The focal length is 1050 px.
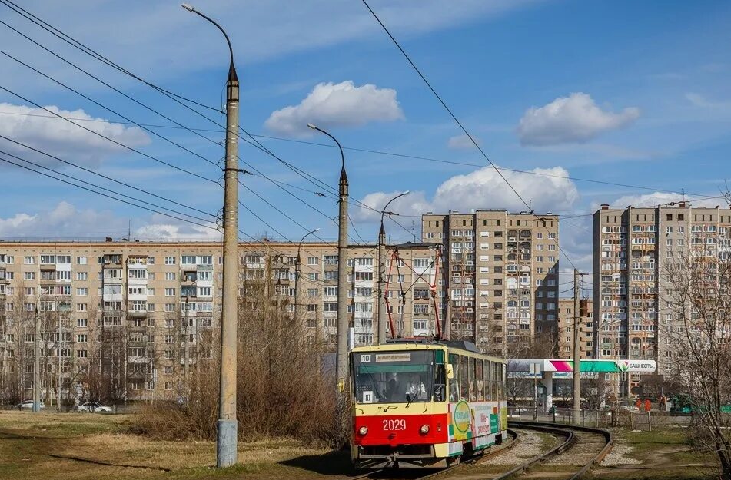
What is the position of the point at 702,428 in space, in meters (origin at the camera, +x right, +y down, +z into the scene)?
(5.67, 3.19, 17.81)

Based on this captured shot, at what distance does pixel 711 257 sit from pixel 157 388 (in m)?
24.6

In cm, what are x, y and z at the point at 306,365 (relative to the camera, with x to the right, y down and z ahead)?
(-200, 425, 3542)

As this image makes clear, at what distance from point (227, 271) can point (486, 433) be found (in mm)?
10293

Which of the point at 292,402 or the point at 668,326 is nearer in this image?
the point at 668,326

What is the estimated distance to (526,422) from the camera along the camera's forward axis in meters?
54.0

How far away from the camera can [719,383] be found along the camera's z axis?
17297mm

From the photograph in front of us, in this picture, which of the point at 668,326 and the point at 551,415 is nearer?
the point at 668,326

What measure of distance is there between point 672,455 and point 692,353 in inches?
423

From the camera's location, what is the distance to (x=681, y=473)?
69.7 ft

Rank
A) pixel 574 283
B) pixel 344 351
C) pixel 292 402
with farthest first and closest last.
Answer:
pixel 574 283
pixel 292 402
pixel 344 351

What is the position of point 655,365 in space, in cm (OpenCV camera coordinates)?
(1854, 807, 6762)

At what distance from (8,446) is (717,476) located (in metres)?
19.5

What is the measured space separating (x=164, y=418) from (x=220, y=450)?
1386 centimetres

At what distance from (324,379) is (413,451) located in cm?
1237

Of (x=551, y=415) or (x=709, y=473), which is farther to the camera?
(x=551, y=415)

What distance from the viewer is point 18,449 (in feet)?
92.8

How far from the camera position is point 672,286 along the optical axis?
68.4 ft

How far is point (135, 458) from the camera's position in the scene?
25415 mm

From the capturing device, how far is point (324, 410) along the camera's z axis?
33.0 m

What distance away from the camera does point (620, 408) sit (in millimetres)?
49766

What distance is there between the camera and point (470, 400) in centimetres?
2630

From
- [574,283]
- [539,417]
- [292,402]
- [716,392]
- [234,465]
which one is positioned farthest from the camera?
[539,417]
